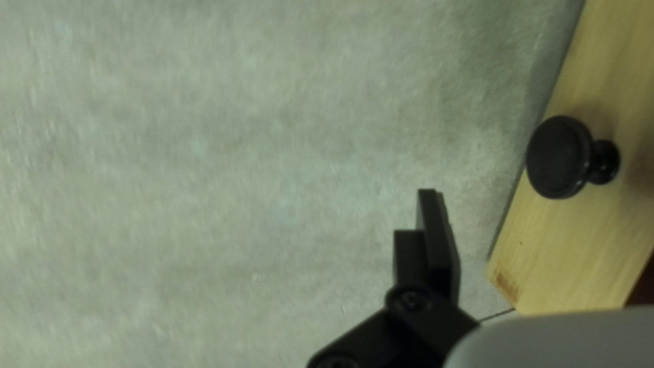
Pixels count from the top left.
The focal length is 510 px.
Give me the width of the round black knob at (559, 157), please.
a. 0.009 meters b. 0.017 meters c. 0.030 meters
c.
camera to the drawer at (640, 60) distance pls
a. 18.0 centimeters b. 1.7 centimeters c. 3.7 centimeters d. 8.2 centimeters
a.
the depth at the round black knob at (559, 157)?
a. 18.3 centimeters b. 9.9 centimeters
a.
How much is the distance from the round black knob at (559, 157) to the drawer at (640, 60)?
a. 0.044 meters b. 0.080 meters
a.
